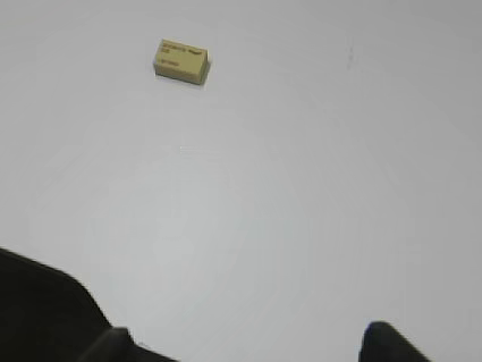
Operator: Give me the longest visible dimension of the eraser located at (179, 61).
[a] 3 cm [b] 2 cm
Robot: a
